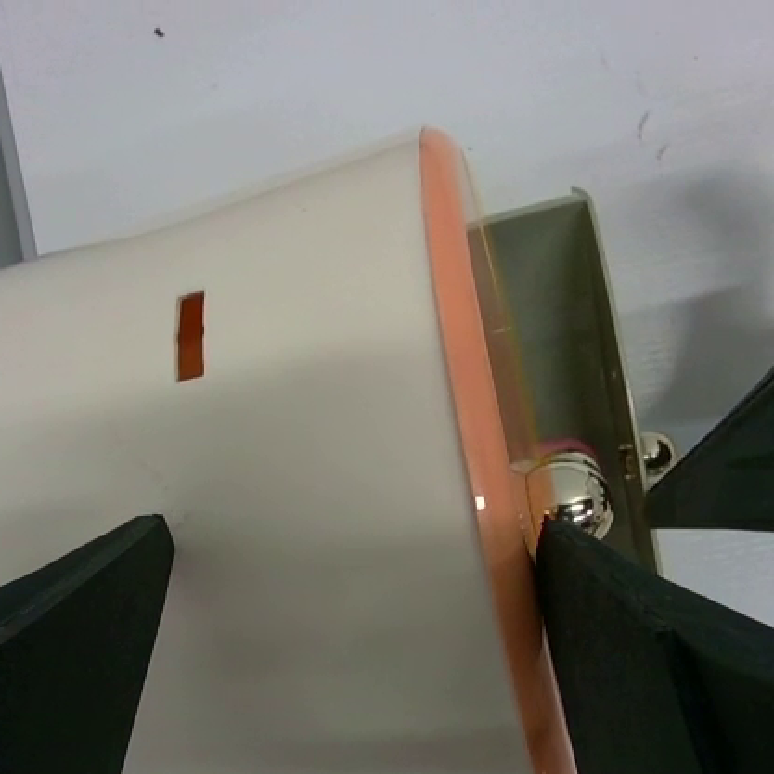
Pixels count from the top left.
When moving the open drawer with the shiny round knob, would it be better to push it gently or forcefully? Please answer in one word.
Gently
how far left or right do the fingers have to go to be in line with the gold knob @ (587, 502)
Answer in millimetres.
right: 55
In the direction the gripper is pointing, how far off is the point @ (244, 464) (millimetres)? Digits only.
9
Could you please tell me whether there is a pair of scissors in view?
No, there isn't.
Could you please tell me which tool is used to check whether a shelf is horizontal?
A spirit level.
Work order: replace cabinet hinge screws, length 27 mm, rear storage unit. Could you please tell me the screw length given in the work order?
The screw length given is 27 mm.
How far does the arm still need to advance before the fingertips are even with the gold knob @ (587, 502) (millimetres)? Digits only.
16
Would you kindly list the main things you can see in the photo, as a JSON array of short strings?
["white object with an orange edge", "open drawer-like compartment", "shiny metallic knobs", "dark gripper fingers", "white surface"]
